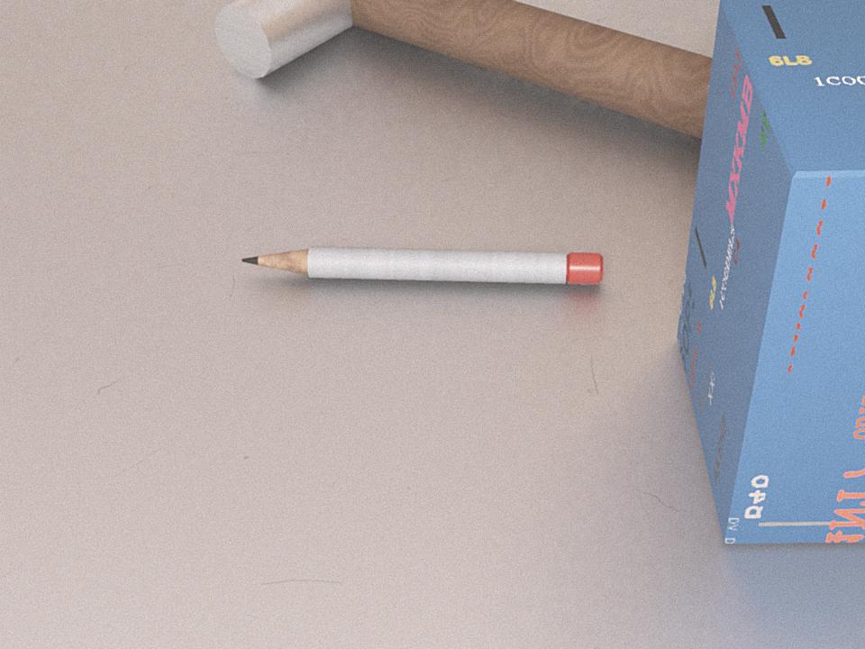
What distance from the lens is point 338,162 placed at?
1.268 feet

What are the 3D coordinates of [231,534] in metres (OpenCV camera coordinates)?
(-0.044, 0.046, 0.268)

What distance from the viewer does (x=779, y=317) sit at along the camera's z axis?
0.727ft

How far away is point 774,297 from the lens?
0.22 meters

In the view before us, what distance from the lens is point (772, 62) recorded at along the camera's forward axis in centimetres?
23.2

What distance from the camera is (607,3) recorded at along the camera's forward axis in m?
0.47

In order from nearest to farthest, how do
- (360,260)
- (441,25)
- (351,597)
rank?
(351,597), (360,260), (441,25)

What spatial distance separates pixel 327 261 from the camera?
33.4 centimetres

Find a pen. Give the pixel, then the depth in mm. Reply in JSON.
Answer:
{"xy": [439, 264], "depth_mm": 331}

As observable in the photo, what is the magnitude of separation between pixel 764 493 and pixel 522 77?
20.6 centimetres

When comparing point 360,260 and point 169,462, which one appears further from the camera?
point 360,260

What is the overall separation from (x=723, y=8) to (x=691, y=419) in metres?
0.10

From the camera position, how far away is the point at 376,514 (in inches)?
10.70

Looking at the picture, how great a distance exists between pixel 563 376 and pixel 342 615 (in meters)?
0.09

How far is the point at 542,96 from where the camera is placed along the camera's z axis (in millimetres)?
415

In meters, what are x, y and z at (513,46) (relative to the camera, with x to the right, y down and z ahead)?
(0.027, -0.093, 0.407)

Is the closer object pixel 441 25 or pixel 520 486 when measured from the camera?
pixel 520 486

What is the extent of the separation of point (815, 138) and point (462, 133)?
198 millimetres
